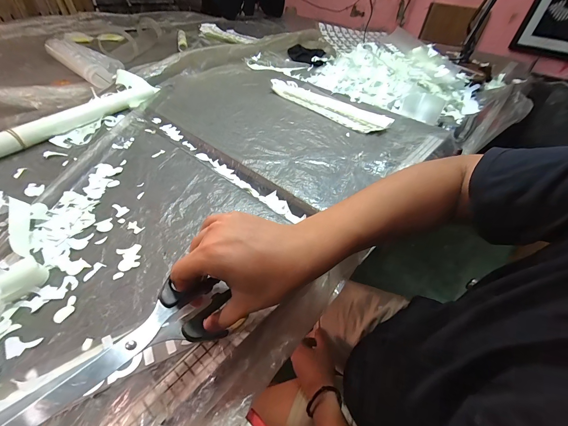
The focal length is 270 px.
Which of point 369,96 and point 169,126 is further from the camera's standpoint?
point 369,96

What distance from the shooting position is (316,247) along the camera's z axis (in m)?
0.24

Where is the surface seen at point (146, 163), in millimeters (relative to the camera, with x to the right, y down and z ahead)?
(-236, -86, 458)

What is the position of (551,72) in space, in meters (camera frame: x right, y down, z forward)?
(1.379, -0.722, 1.368)

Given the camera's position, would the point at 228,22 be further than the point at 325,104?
Yes

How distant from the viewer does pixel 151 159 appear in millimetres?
466

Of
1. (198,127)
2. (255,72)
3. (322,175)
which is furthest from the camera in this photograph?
(255,72)

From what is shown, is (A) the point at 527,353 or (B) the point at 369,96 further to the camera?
(B) the point at 369,96

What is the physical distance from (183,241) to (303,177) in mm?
223

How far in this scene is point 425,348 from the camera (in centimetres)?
31.5

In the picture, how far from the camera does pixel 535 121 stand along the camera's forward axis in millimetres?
1394

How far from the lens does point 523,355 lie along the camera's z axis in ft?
0.67

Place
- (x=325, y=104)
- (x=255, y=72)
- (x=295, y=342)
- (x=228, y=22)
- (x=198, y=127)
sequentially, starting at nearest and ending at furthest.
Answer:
(x=295, y=342), (x=198, y=127), (x=325, y=104), (x=255, y=72), (x=228, y=22)

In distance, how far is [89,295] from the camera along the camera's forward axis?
287mm

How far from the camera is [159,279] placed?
0.30 meters

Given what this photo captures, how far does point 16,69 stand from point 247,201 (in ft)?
2.82

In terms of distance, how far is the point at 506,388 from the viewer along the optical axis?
0.21 metres

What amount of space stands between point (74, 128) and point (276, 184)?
1.372 ft

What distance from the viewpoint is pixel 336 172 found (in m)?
0.48

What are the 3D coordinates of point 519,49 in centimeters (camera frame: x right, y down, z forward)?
(127.4, -88.5, 143.9)

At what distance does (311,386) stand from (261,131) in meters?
0.51

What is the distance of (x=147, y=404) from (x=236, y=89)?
0.72 meters

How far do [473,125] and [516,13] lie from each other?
128.9 centimetres
